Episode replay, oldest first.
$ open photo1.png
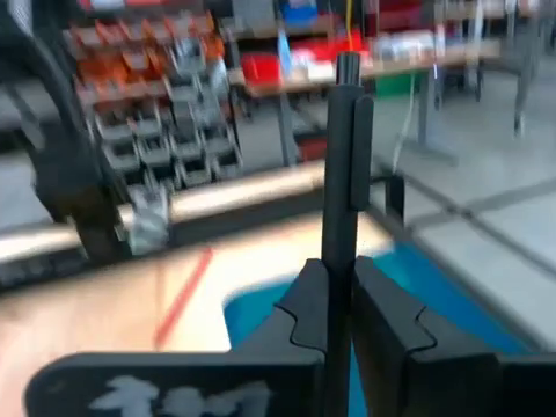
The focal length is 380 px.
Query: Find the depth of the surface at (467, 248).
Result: About 182.8 centimeters
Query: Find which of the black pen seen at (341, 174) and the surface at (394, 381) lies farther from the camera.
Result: The black pen seen at (341, 174)
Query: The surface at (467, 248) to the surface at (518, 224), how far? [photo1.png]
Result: About 37.6 centimeters
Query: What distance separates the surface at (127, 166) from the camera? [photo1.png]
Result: About 213.2 centimeters
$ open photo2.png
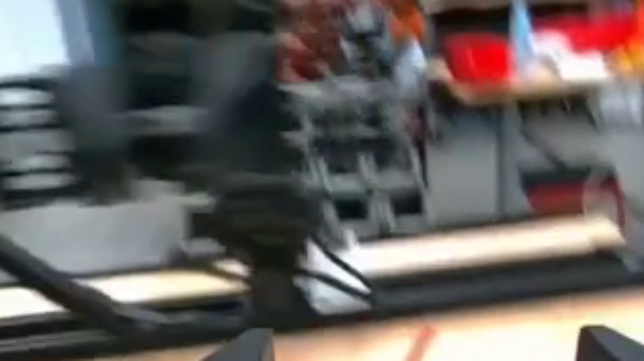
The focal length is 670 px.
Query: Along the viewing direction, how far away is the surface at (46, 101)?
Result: About 28.7 centimeters
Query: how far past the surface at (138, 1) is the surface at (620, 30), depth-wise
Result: About 211.2 centimeters
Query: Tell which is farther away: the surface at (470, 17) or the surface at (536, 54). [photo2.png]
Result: The surface at (470, 17)
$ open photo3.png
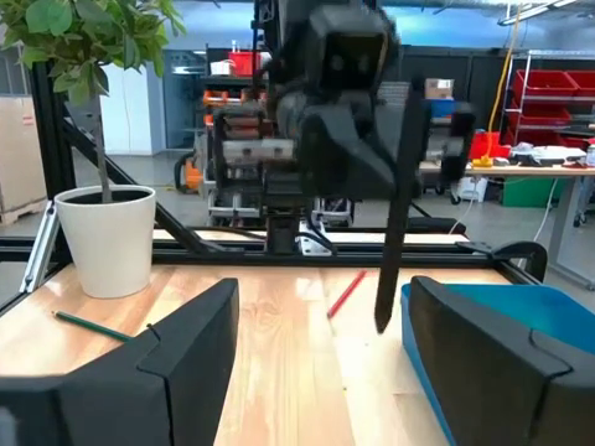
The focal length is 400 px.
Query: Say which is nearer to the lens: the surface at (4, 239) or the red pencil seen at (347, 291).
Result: The red pencil seen at (347, 291)
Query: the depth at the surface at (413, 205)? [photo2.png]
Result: About 235.3 centimeters
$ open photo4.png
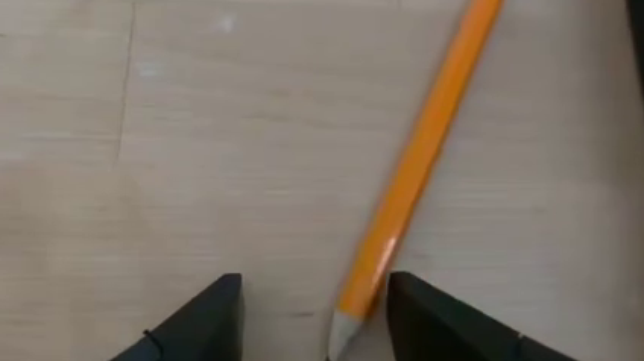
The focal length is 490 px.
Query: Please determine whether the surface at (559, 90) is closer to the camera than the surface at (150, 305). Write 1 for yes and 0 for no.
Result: 0
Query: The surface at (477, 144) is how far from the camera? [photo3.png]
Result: About 253.0 centimeters
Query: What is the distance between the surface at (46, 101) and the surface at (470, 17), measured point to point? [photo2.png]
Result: About 357.9 centimeters
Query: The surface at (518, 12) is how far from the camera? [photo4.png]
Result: About 13.7 centimeters
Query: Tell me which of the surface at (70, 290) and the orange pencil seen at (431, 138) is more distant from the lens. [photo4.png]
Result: The orange pencil seen at (431, 138)
